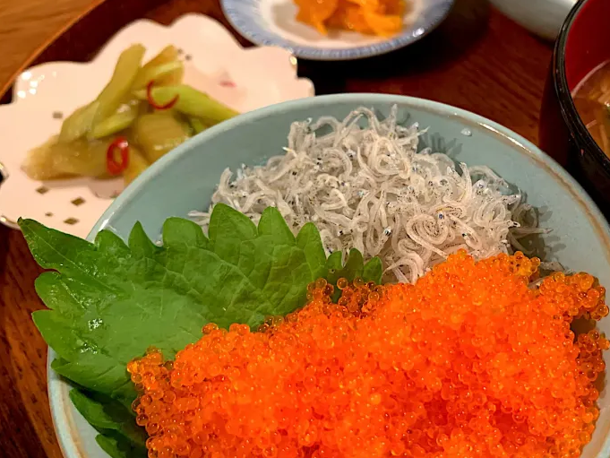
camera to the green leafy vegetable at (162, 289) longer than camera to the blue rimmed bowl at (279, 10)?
No
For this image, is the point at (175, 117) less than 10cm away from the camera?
No
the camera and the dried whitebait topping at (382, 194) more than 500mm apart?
No
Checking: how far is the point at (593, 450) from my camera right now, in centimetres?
Maybe 20.4cm.
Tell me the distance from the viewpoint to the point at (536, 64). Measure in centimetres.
The depth is 32.8cm.
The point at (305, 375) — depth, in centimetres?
That's 20.9cm.
